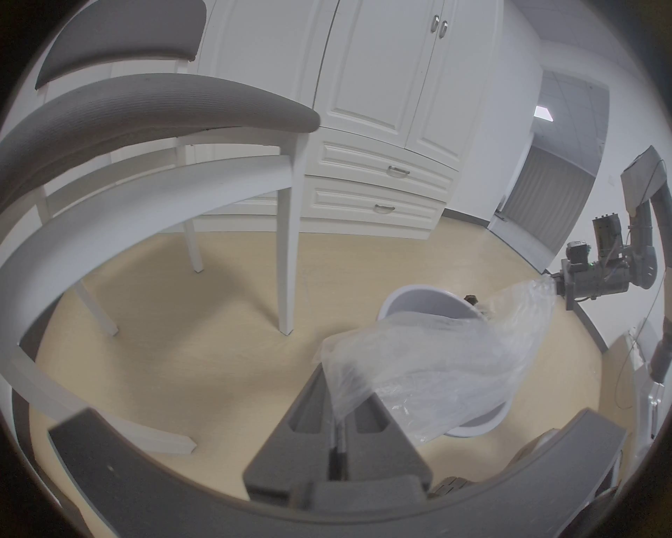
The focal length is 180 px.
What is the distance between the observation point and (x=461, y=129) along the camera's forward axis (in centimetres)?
61.3

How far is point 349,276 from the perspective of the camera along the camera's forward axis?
0.65 m

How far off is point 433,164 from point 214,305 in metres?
1.02

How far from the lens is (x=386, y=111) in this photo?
53.3 cm

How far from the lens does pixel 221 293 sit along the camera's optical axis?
0.47m

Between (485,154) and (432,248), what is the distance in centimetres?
139.0

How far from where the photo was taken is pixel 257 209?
2.233ft

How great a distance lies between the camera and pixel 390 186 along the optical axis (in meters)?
0.75

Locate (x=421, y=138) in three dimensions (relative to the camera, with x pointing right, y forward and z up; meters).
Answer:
(0.365, 0.626, 0.563)

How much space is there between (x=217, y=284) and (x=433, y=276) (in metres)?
0.84

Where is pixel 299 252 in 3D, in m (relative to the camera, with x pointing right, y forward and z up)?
(-0.142, 0.704, 0.071)

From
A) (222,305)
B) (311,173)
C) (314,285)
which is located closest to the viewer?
(222,305)

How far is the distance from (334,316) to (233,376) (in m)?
0.29

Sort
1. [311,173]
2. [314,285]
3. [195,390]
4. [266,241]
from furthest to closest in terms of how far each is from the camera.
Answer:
[266,241], [311,173], [314,285], [195,390]

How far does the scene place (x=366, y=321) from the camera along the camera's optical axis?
508 mm

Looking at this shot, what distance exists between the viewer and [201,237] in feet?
2.11

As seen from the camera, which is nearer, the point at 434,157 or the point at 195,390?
the point at 195,390

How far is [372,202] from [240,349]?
2.468 feet

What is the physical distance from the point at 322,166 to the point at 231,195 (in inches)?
23.20

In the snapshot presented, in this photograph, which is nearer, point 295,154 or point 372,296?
point 295,154

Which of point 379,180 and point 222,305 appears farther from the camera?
point 379,180

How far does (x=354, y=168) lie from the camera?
65.8 cm

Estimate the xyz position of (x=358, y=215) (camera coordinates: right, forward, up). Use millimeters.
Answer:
(104, 820, 255)
